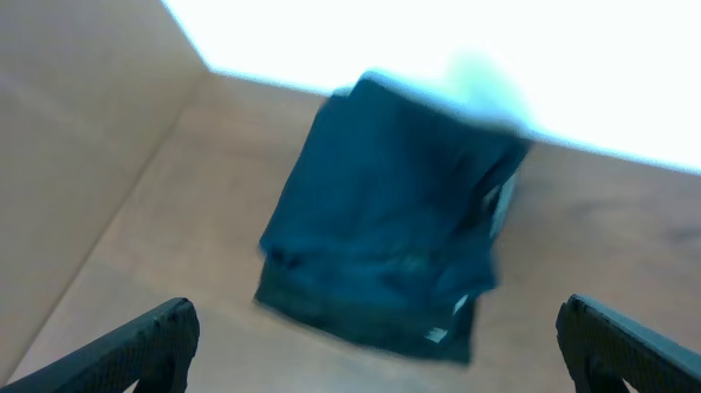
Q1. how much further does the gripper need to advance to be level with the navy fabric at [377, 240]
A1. 26.5 centimetres

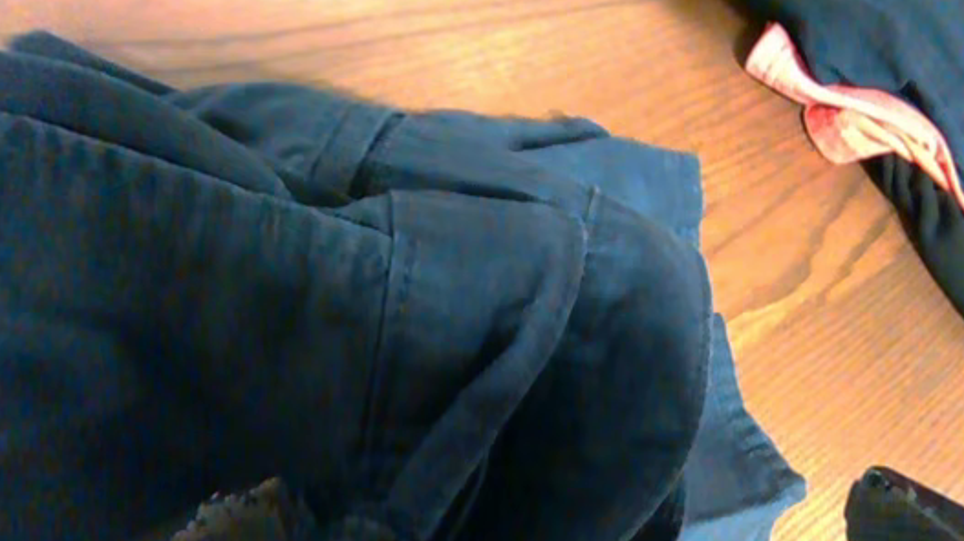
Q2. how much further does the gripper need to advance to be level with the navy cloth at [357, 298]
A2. 6.5 centimetres

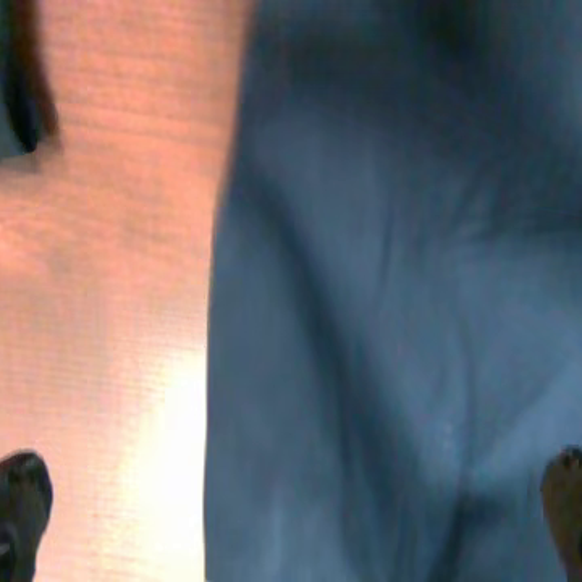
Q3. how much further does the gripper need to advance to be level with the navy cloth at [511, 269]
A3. 13.1 centimetres

